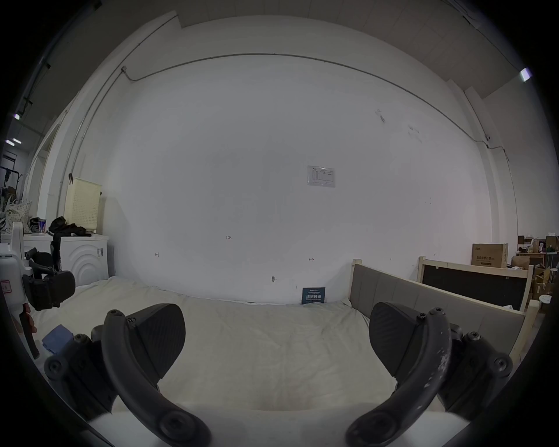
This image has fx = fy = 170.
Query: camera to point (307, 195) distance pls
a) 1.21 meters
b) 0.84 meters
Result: a) 1.21 meters
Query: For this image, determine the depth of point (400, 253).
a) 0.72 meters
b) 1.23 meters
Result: b) 1.23 meters
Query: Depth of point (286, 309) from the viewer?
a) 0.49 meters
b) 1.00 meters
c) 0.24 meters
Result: b) 1.00 meters
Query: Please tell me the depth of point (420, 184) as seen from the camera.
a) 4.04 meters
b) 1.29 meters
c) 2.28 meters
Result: b) 1.29 meters
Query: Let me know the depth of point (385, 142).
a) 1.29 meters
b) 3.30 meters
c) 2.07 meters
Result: a) 1.29 meters
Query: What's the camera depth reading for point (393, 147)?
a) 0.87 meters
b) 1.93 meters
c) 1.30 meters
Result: c) 1.30 meters
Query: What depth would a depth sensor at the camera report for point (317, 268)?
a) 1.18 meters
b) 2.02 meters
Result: a) 1.18 meters
